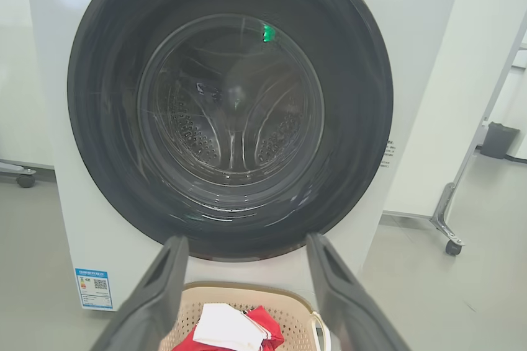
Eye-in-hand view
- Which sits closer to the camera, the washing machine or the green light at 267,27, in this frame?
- the green light
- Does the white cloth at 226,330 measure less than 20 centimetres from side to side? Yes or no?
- yes
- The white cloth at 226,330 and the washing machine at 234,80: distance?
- 42.9 centimetres
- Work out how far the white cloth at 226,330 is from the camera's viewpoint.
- 53.1 centimetres
